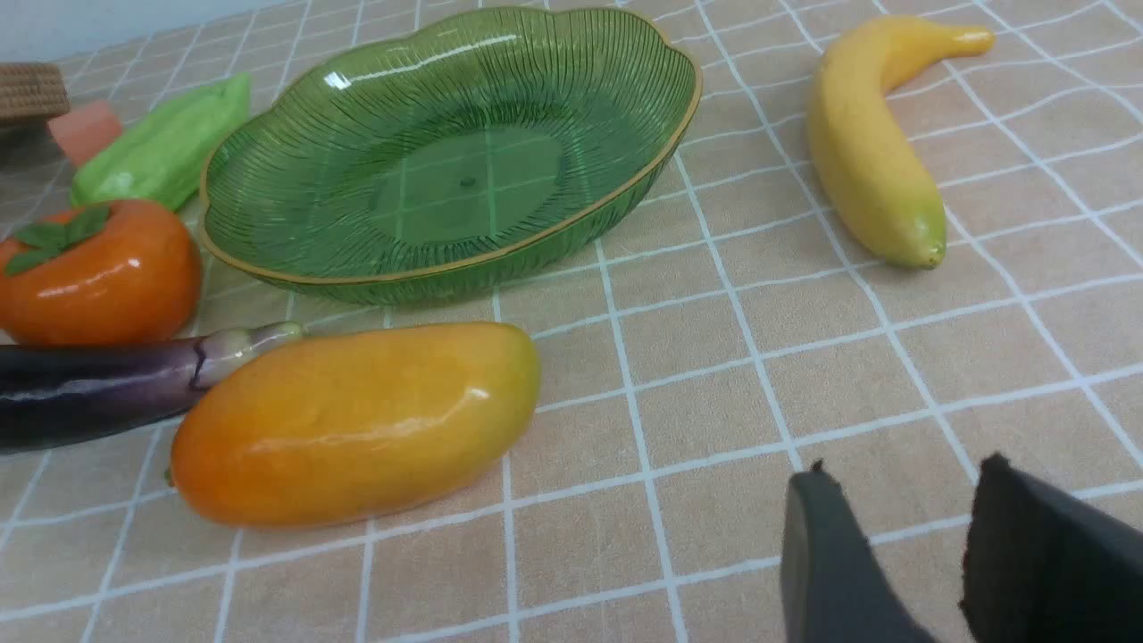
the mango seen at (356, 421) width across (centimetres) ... 6
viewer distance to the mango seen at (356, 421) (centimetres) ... 25
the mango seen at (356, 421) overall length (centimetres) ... 12
